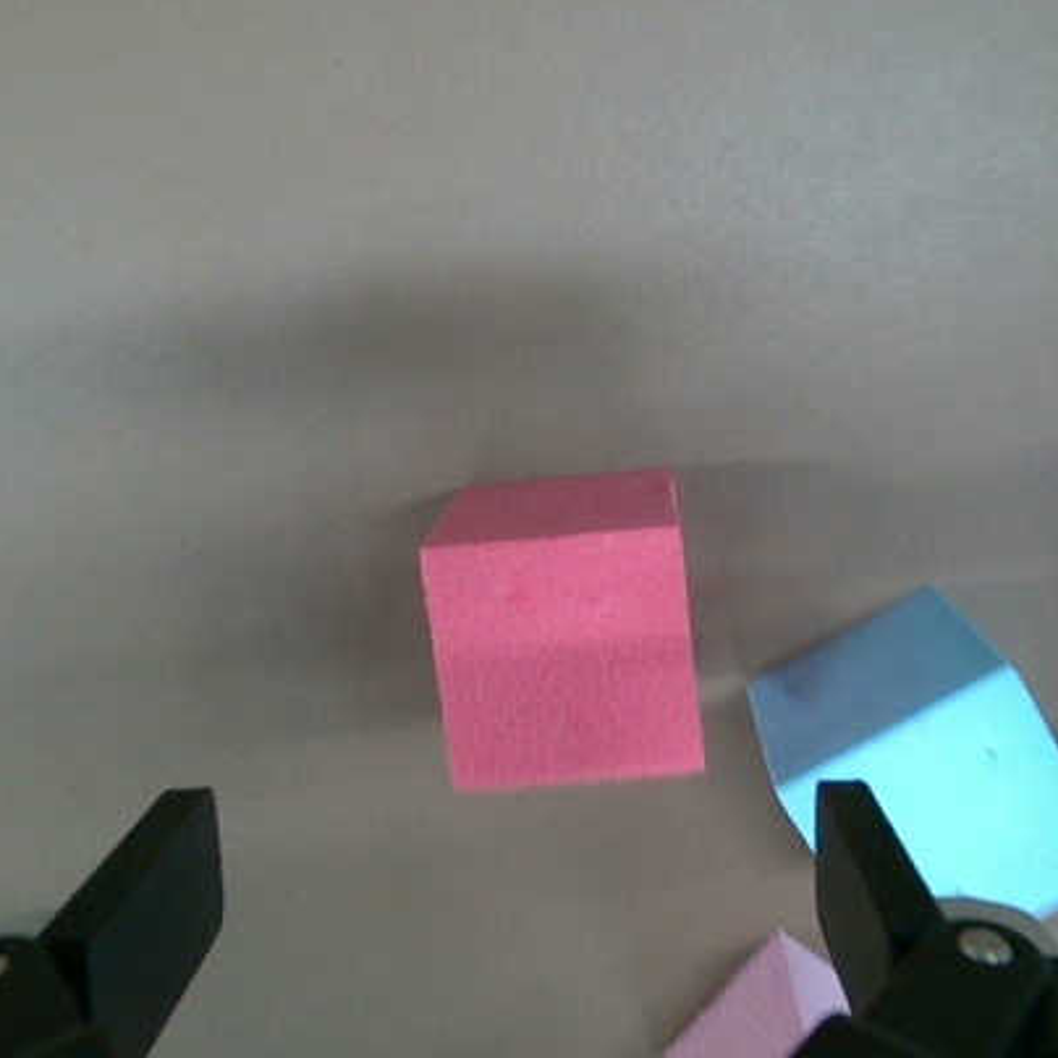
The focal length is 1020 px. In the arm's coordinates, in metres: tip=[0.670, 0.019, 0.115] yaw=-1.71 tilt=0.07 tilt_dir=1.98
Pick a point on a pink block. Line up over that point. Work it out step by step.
Pink block: pixel (553, 580)
Where the gripper would land: (553, 651)
Error right in the image ≈ 0.001 m
Error up in the image ≈ 0.017 m
Image right, in the arm's axes = (cos(yaw), sin(yaw)) = (cos(-1.71), sin(-1.71)) = (-0.139, -0.990)
Image up, in the arm's axes = (-sin(yaw), cos(yaw)) = (0.990, -0.139)
Move = error right × image right + error up × image up = 0.001 × (-0.139, -0.990) + 0.017 × (0.990, -0.139) = (0.017, -0.003) m
New position = tip + move = (0.670, 0.019) + (0.017, -0.003) = (0.687, 0.016) m
Distance to move = √(0.017² + (-0.003)²) = 0.017 m
Lined up already (within 0.02 m)? 0.017 < 0.02, so yes
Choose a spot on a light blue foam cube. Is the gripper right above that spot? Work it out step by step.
Light blue foam cube: pixel (907, 705)
Where the gripper would land: (553, 651)
Error right in the image ≈ 0.082 m
Error up in the image ≈ -0.016 m
Image right, in the arm's axes = (cos(yaw), sin(yaw)) = (cos(-1.71), sin(-1.71)) = (-0.139, -0.990)
Image up, in the arm's axes = (-sin(yaw), cos(yaw)) = (0.990, -0.139)
Move = error right × image right + error up × image up = 0.082 × (-0.139, -0.990) + (-0.016) × (0.990, -0.139) = (-0.027, -0.079) m
New position = tip + move = (0.670, 0.019) + (-0.027, -0.079) = (0.643, -0.060) m
Distance to move = √((-0.027)² + (-0.079)²) = 0.083 m
Lined up (within 0.02 m)? 0.083 ≥ 0.02, so no
